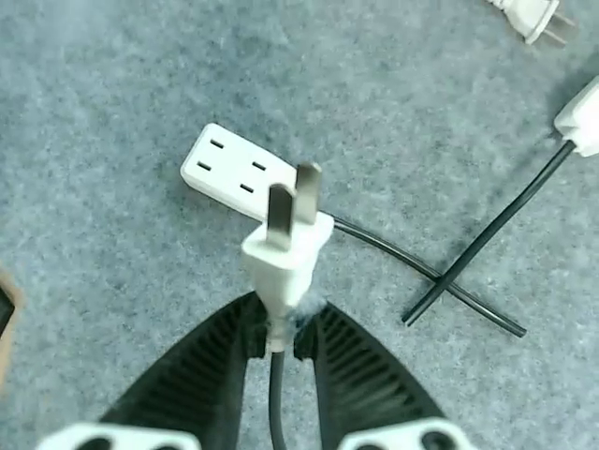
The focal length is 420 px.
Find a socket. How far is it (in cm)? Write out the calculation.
Pixel: (232, 169)
Opposite edges: (223, 203), (254, 144)
Size in pixels = √((254 − 223)² + (203 − 144)²) = 67 px
Real size ≈ 3.1 cm
Depth = focal length × real size / size in pixels = 420 × 3.1 / 67 = 19.4 cm
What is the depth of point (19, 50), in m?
0.207
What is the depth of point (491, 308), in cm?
21.3
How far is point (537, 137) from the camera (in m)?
0.229
